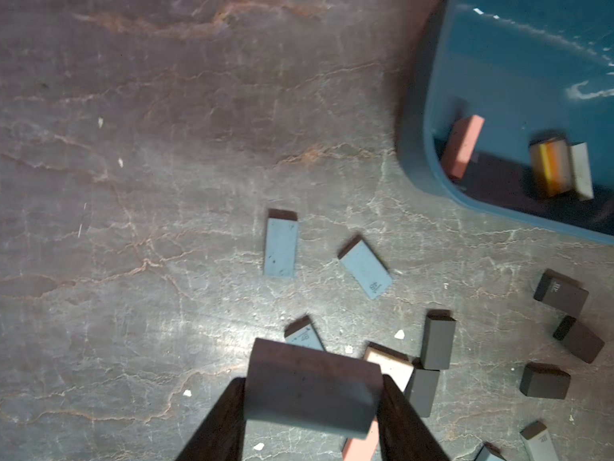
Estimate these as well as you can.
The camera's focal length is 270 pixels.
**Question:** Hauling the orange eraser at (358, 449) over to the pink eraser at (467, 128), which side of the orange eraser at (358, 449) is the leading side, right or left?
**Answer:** right

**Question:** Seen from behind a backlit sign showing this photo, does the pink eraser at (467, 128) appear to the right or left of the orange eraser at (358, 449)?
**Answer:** left

